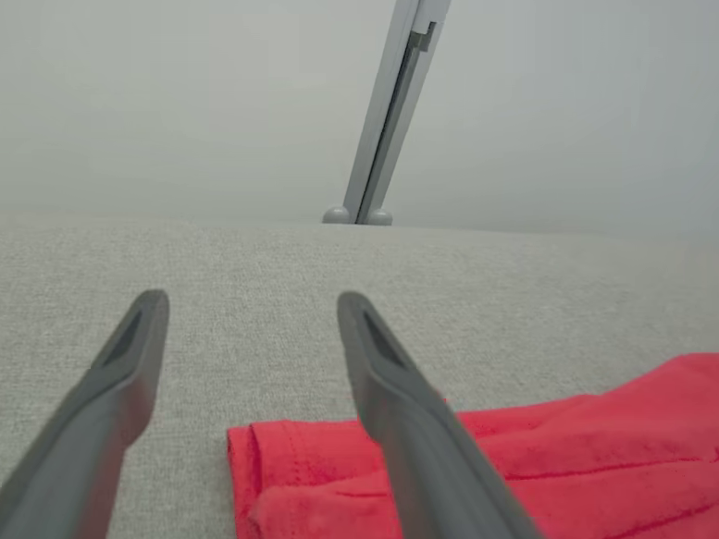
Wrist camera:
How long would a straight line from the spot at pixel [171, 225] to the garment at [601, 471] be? about 296 millimetres
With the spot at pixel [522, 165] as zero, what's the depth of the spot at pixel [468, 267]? about -391 millimetres
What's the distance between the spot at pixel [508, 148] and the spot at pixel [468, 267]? about 429 millimetres
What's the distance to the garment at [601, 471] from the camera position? about 194 millimetres
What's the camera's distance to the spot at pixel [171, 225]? about 330 millimetres
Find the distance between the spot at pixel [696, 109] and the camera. about 778 millimetres
